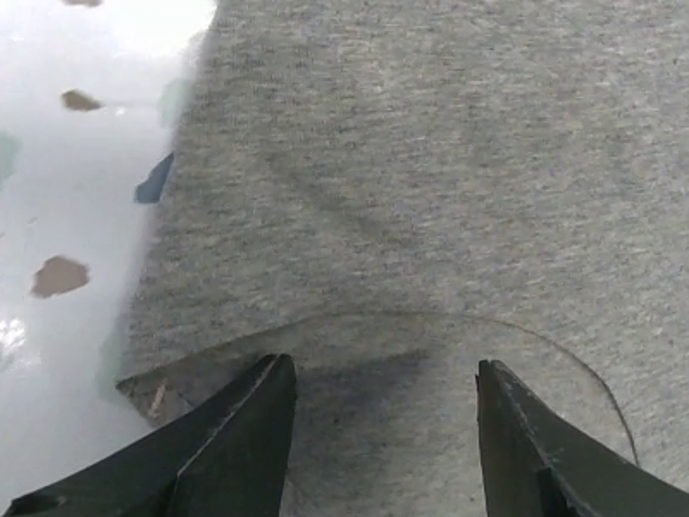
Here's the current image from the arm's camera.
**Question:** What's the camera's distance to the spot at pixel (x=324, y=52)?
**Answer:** ~144 millimeters

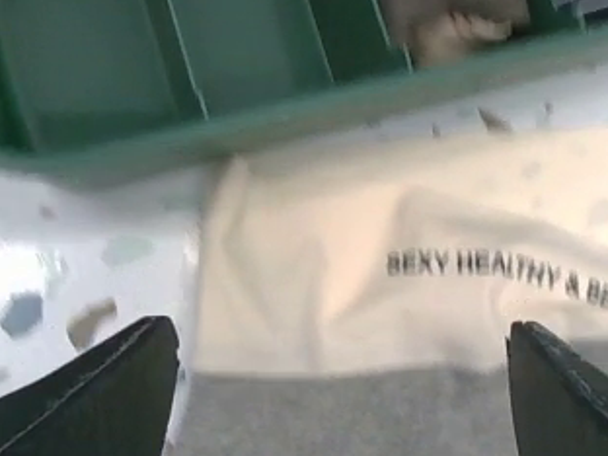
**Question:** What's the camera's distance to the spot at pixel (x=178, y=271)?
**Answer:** ~273 millimeters

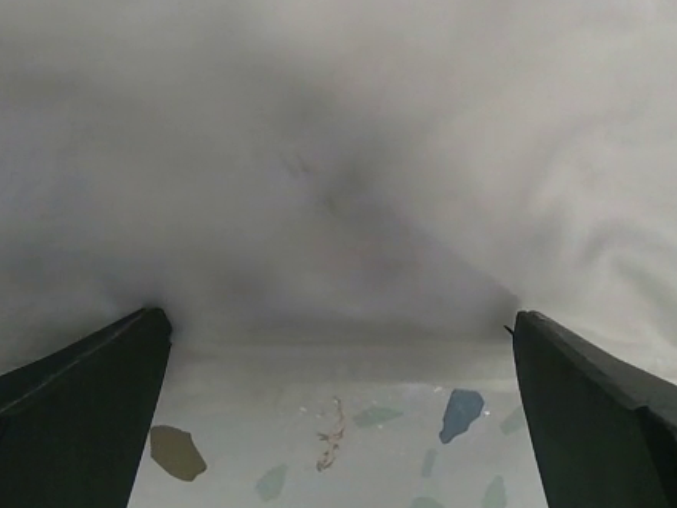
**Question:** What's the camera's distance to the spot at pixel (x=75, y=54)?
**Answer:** ~127 millimeters

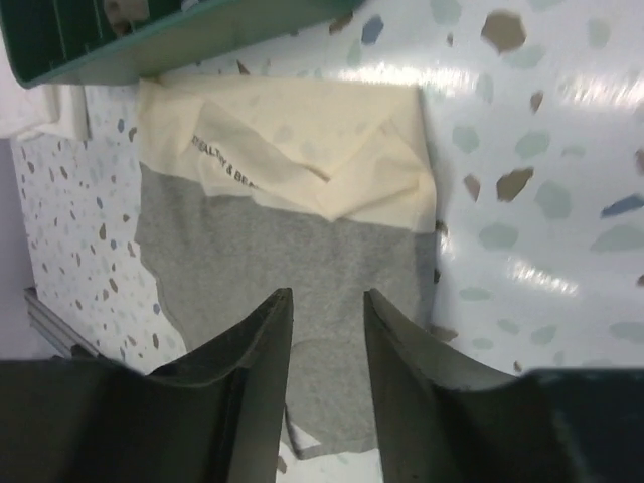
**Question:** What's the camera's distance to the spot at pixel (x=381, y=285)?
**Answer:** ~253 millimeters

